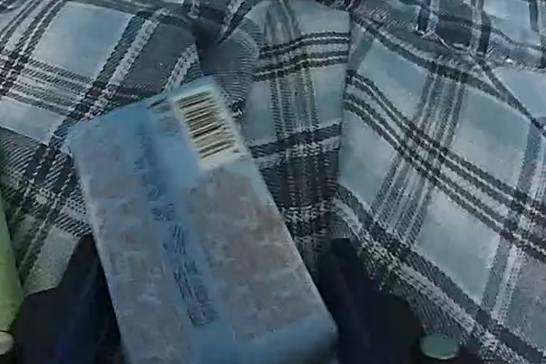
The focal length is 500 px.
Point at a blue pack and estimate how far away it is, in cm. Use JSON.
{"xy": [223, 316], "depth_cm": 9.3}
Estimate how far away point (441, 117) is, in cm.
16.1
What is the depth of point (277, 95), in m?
0.165
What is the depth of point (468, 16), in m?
0.196
